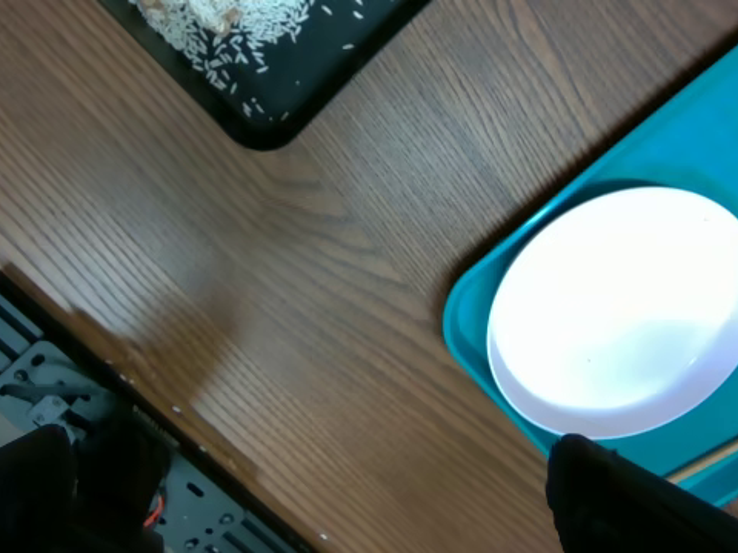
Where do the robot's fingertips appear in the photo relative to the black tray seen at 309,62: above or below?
Below
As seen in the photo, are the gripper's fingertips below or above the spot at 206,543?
Above
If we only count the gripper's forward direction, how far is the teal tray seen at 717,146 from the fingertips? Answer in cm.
Approximately 25.5 cm
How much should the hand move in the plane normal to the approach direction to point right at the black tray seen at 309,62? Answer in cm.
0.3 cm to the left, 5.7 cm up
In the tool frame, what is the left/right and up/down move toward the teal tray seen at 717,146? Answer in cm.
26.1 cm to the right, 0.8 cm up
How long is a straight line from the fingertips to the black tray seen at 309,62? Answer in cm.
Approximately 25.8 cm
